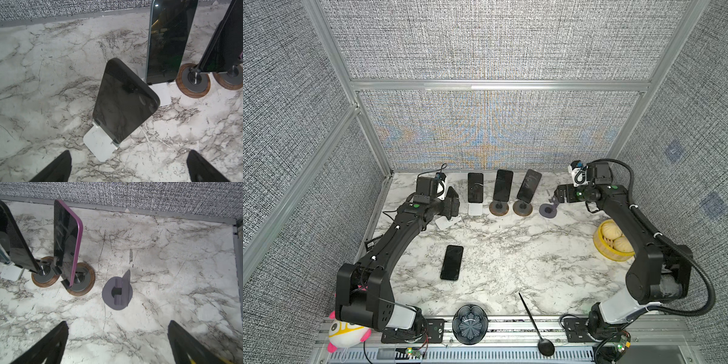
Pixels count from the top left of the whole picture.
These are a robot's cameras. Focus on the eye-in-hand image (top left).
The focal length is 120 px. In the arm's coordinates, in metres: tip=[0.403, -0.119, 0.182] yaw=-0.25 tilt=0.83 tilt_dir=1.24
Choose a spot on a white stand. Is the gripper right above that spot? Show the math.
White stand: pixel (99, 146)
Spot straight below the gripper: (120, 144)
Error right in the image ≈ -0.046 m
Error up in the image ≈ -0.001 m
Image right, in the arm's axes = (cos(yaw), sin(yaw)) = (cos(-0.25), sin(-0.25)) = (0.969, -0.247)
Image up, in the arm's axes = (-sin(yaw), cos(yaw)) = (0.247, 0.969)
Move = error right × image right + error up × image up = -0.046 × (0.969, -0.247) + (-0.001) × (0.247, 0.969) = (-0.045, 0.010) m
Target = tip + move = (0.403, -0.119) + (-0.045, 0.010) = (0.358, -0.109) m
Length of the move = √((-0.045)² + 0.010²) = 0.046 m
Lined up (within 0.02 m)? 0.046 ≥ 0.02, so no
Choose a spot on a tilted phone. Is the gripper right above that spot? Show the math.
Tilted phone: pixel (124, 100)
Spot straight below the gripper: (120, 144)
Error right in the image ≈ -0.001 m
Error up in the image ≈ 0.053 m
Image right, in the arm's axes = (cos(yaw), sin(yaw)) = (cos(-0.25), sin(-0.25)) = (0.969, -0.247)
Image up, in the arm's axes = (-sin(yaw), cos(yaw)) = (0.247, 0.969)
Move = error right × image right + error up × image up = -0.001 × (0.969, -0.247) + 0.053 × (0.247, 0.969) = (0.012, 0.052) m
Target = tip + move = (0.403, -0.119) + (0.012, 0.052) = (0.415, -0.067) m
Length of the move = √(0.012² + 0.052²) = 0.053 m
Lined up (within 0.02 m)? 0.053 ≥ 0.02, so no
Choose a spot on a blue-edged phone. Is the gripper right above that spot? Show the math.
Blue-edged phone: pixel (169, 39)
Spot straight below the gripper: (120, 144)
Error right in the image ≈ 0.074 m
Error up in the image ≈ 0.158 m
Image right, in the arm's axes = (cos(yaw), sin(yaw)) = (cos(-0.25), sin(-0.25)) = (0.969, -0.247)
Image up, in the arm's axes = (-sin(yaw), cos(yaw)) = (0.247, 0.969)
Move = error right × image right + error up × image up = 0.074 × (0.969, -0.247) + 0.158 × (0.247, 0.969) = (0.111, 0.135) m
Target = tip + move = (0.403, -0.119) + (0.111, 0.135) = (0.514, 0.016) m
Length of the move = √(0.111² + 0.135²) = 0.175 m
Lined up (within 0.02 m)? 0.175 ≥ 0.02, so no
